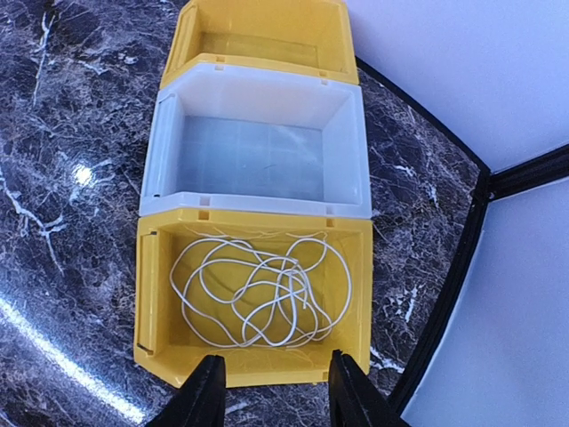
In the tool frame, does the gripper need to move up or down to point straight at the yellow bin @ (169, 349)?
down

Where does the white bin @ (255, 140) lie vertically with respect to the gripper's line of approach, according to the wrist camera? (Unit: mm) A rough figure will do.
25 up

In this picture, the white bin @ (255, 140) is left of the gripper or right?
left

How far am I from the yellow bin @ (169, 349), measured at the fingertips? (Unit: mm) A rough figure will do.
173

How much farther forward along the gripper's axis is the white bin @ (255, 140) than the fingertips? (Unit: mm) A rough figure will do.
239

